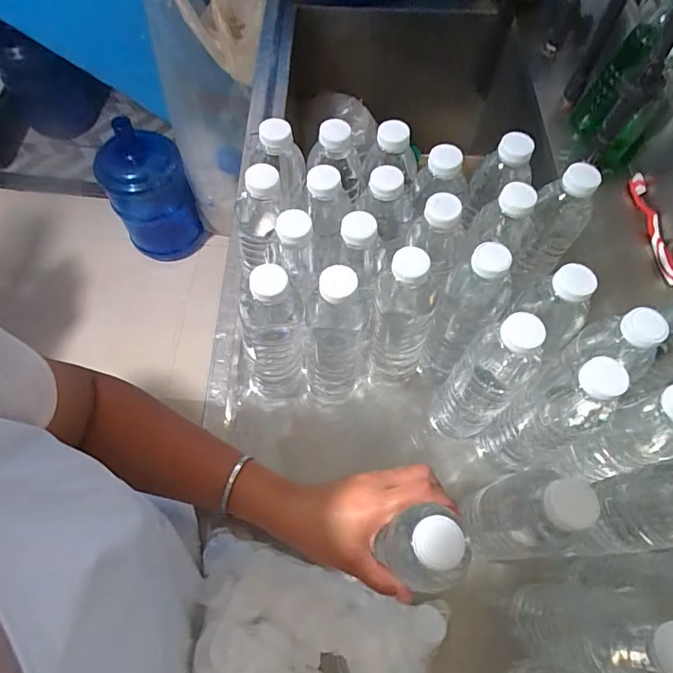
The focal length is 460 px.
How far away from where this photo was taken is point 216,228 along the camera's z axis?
1.66 meters

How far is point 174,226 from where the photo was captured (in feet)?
5.29

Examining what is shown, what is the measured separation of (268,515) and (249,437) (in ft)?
0.48

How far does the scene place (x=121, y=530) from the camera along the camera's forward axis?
0.26 m

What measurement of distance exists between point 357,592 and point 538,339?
28.2cm

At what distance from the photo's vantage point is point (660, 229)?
64.5 centimetres

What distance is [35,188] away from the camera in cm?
189.7

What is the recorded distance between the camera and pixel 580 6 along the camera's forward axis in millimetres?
838

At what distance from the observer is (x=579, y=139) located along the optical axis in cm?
76.0

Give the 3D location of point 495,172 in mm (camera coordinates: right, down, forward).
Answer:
(162, -168, 468)

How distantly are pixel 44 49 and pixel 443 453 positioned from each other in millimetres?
1805

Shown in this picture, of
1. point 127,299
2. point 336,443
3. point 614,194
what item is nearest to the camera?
point 336,443

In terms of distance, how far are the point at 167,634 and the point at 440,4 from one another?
1251 millimetres

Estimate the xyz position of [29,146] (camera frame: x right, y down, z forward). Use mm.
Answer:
(-1303, -804, 1942)

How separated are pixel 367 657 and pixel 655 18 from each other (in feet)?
2.67

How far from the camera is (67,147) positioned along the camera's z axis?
2.04 meters

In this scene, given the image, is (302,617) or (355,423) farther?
(355,423)

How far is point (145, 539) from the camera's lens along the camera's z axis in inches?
11.41

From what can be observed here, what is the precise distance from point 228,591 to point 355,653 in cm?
12.0

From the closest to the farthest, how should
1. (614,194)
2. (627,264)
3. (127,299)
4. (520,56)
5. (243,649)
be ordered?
(243,649)
(627,264)
(614,194)
(520,56)
(127,299)

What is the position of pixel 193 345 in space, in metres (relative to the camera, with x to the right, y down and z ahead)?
(-0.625, 0.041, 2.004)

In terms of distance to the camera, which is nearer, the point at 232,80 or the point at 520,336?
the point at 520,336

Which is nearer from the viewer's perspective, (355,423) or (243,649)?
(243,649)
